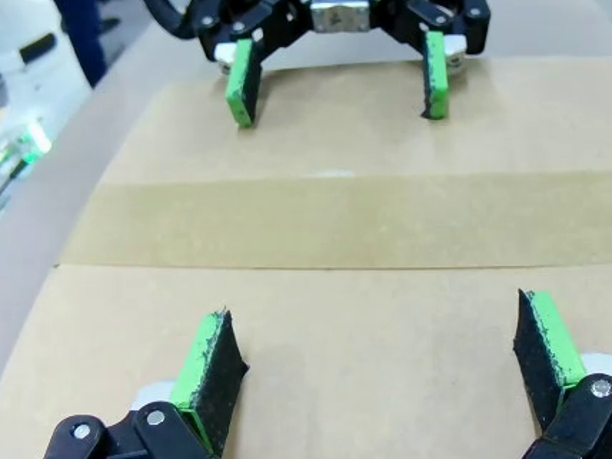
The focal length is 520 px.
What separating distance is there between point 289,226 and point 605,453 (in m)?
0.127

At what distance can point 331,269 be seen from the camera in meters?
0.173

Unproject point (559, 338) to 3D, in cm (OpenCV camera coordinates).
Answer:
(5.7, 2.6, 10.7)

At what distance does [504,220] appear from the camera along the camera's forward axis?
0.181 m

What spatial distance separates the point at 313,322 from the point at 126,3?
396.0 cm

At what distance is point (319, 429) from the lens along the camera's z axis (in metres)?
0.131

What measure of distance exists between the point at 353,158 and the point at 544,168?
0.261 feet

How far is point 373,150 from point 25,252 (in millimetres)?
309

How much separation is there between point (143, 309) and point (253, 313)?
0.127ft

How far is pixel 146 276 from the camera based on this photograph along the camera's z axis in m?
0.179

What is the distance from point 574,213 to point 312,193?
0.329ft

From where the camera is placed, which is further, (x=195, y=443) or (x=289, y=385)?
(x=289, y=385)

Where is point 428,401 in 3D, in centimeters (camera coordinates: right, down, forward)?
(3.2, 4.6, 13.1)

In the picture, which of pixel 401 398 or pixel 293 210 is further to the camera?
pixel 293 210

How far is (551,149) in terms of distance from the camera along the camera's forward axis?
20.1 cm

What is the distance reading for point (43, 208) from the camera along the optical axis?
1.368 ft

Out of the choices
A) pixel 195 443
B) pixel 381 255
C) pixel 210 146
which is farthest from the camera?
pixel 210 146

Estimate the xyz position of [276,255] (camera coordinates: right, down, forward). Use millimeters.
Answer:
(-10, 9, 176)

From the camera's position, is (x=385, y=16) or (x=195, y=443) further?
(x=385, y=16)

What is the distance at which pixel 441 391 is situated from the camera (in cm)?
13.2

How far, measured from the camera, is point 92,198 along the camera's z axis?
0.709ft

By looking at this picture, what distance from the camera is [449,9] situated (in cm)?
25.6

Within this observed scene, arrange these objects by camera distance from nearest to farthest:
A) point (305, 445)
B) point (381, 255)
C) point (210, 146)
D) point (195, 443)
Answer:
point (195, 443) < point (305, 445) < point (381, 255) < point (210, 146)
